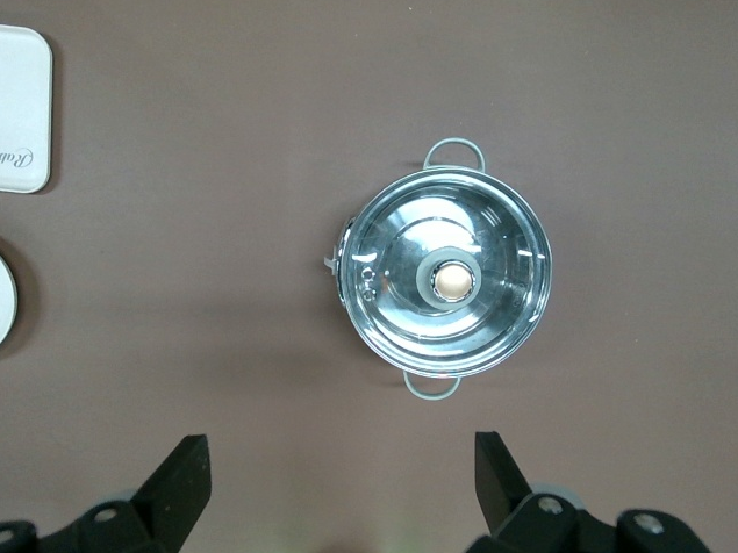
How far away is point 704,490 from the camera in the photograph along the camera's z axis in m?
0.67

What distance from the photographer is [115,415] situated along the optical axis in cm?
67.1

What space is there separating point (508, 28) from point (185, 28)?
0.44 metres

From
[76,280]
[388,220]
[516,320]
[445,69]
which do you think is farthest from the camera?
[76,280]

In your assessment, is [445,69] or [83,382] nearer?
[445,69]

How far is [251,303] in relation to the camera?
64.9 cm

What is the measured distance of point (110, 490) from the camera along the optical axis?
2.245 feet

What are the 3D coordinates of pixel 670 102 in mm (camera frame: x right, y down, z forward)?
(414, -239, 609)

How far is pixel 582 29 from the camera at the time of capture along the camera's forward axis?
1.969 feet

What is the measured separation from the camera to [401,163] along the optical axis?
624 millimetres

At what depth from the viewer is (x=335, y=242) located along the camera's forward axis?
638mm

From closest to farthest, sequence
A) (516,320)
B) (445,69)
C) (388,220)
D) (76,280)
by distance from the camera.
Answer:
(516,320) → (388,220) → (445,69) → (76,280)

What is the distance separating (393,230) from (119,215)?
39.1 centimetres

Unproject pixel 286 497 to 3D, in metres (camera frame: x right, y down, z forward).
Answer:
(-0.125, 0.338, 0.682)

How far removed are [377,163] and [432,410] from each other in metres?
0.37

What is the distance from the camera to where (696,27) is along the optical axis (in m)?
0.60

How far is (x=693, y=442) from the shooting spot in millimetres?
662

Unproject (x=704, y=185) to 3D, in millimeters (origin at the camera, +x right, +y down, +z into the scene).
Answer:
(471, -128, 620)

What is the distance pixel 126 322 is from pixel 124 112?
0.30 m

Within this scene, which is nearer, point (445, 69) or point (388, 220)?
point (388, 220)

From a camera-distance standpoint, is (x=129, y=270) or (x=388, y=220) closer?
(x=388, y=220)

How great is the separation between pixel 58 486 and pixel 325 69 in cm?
73.6

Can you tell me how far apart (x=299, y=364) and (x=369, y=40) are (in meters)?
0.46
